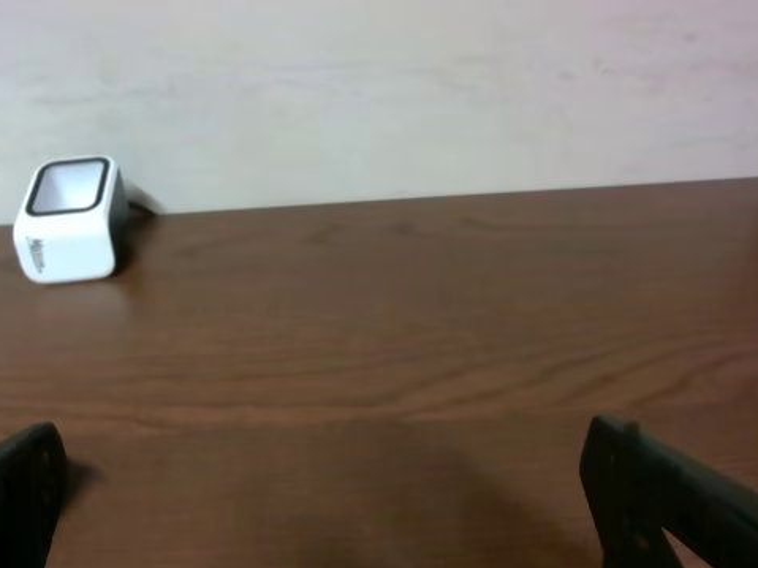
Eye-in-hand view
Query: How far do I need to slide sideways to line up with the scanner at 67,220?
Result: 22.7 cm left.
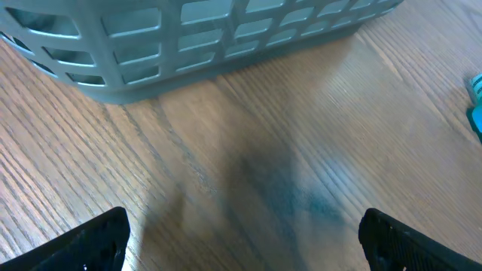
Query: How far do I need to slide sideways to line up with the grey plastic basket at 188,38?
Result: 3.1 cm left.
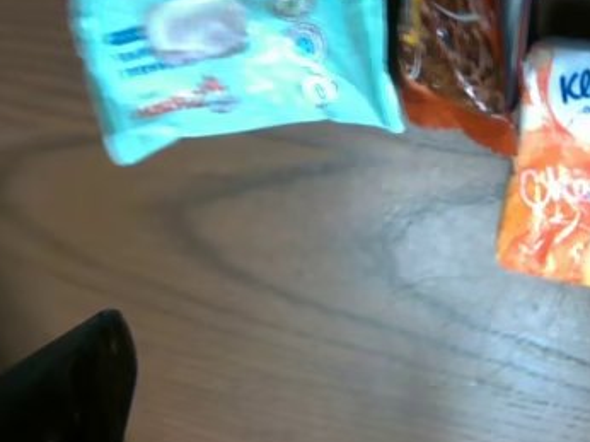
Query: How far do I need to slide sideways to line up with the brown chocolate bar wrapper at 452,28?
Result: 2.1 cm right.
